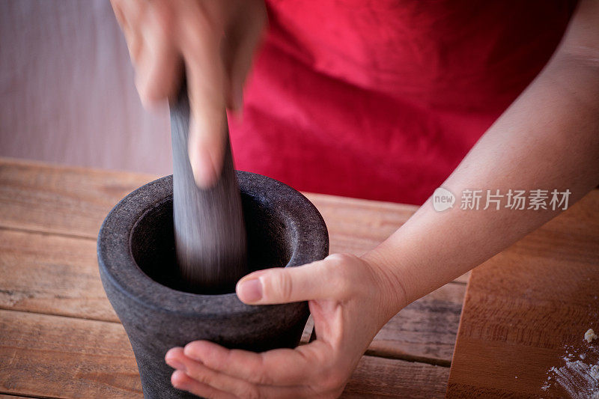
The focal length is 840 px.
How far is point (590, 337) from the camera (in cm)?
59.4
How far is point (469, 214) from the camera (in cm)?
58.2
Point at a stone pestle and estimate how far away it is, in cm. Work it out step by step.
Location: (206, 215)
Opposite edges: (183, 84), (219, 292)
Span in the image = sqrt((219 - 183)^2 + (292 - 84)^2) = 211 px
Actual span: about 13.7 cm
Distance from the camera = focal length * actual span / span in the image = 840 * 13.7 / 211 = 54.5 cm
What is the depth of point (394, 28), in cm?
74.5
